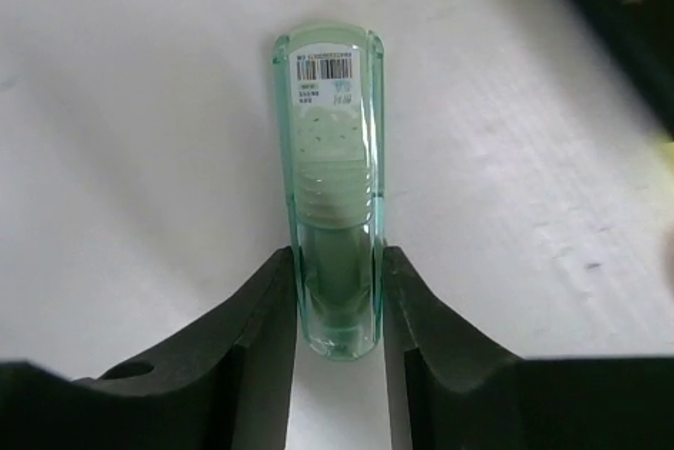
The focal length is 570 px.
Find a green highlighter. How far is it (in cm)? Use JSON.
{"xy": [327, 67], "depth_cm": 13.1}
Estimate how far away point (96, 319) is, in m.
0.151
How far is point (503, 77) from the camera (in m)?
0.148
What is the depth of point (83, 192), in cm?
14.6
